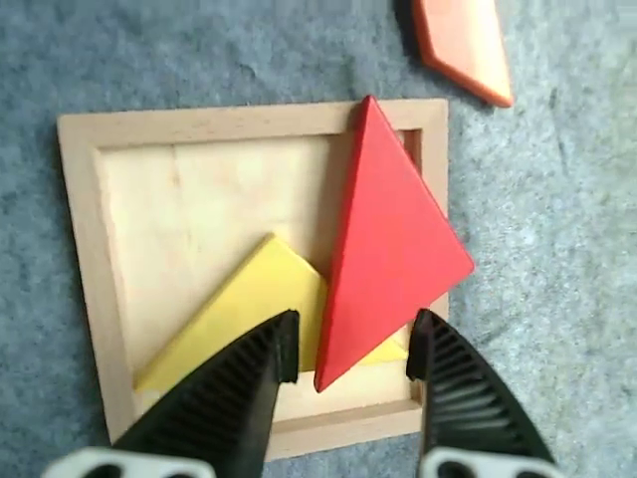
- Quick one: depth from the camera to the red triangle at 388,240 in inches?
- 5.8 in
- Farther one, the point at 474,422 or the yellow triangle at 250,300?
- The yellow triangle at 250,300
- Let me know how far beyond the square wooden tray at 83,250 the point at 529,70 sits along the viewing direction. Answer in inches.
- 1.0 in
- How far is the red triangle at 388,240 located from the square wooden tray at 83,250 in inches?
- 3.7 in
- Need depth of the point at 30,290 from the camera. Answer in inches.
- 5.7 in
